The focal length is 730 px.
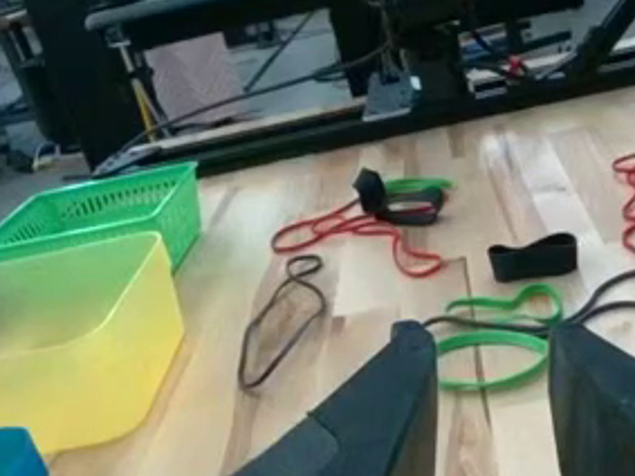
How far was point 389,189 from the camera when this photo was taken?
1.948ft

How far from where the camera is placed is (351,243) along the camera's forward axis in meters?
0.539

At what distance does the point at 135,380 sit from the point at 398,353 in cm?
34.1

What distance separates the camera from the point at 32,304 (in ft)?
1.673

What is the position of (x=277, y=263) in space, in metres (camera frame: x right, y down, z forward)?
(-0.027, 0.019, 0.542)

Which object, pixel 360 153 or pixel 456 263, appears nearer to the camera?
pixel 456 263

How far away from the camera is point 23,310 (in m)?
0.513

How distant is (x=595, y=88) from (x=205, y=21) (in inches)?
25.13

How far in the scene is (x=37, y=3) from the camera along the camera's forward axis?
339.9 cm

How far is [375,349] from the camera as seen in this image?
0.410m

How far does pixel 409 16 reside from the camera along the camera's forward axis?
25.94 inches

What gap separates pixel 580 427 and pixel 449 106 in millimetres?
659

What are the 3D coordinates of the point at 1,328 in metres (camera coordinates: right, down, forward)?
(-0.207, 0.060, 0.521)

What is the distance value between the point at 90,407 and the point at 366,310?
160 millimetres

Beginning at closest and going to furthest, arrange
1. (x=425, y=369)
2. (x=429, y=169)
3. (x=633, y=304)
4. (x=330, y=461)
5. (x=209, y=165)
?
(x=330, y=461)
(x=425, y=369)
(x=633, y=304)
(x=429, y=169)
(x=209, y=165)

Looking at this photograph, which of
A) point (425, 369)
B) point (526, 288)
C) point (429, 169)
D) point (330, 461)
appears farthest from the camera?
point (429, 169)

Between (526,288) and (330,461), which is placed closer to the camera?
(330,461)

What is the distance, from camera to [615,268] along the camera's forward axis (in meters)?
0.409

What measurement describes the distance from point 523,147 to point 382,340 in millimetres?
280

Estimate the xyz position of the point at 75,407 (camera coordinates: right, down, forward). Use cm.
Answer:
(-12.0, 8.5, 38.9)

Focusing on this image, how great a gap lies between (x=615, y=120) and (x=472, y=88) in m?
0.163

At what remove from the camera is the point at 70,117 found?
3678 mm

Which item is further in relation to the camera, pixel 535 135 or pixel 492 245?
pixel 535 135
